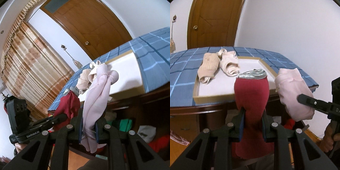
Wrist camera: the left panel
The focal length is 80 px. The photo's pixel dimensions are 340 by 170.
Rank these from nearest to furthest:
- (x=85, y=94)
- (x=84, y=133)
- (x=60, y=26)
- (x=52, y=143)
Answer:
(x=52, y=143), (x=84, y=133), (x=85, y=94), (x=60, y=26)

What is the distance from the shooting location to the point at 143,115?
0.229 m

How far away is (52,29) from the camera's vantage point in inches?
47.45

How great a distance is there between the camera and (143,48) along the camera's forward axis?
0.291 metres

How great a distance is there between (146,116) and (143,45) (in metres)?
0.356

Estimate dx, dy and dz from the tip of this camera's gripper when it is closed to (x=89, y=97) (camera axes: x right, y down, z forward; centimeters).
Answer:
(0.2, -2.8, -2.5)

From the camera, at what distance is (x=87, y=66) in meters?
0.773

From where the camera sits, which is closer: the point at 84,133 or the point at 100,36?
the point at 84,133

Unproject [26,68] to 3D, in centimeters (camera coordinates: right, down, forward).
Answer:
(-136.9, -40.5, 152.6)

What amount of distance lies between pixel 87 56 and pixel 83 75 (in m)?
1.163

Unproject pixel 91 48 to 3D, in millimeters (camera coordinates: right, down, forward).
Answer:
(109, -659, 1372)

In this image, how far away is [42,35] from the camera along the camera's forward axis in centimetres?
127.4

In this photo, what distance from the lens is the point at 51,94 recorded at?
1.833 meters

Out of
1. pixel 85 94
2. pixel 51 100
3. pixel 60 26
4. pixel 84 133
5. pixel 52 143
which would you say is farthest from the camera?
pixel 51 100

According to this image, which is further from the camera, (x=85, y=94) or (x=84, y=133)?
(x=85, y=94)

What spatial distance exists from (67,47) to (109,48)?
771mm

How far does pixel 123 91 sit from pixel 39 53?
5.609 ft

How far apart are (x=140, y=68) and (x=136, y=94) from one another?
0.373 feet

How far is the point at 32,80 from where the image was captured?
65.76 inches

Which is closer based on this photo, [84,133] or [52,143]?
[52,143]

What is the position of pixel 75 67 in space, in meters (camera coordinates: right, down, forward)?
(-0.199, -0.360, 1.605)

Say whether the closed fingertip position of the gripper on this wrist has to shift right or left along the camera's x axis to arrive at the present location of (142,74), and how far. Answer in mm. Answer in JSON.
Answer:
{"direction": "right", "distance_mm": 167}

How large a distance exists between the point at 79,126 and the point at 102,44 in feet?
4.806

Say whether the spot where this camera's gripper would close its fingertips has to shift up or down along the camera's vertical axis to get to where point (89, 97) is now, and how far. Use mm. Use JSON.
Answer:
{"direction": "up", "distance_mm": 28}

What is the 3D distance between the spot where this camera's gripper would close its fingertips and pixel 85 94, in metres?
0.233

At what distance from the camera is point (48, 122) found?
0.176m

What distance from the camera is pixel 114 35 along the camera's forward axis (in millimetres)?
1154
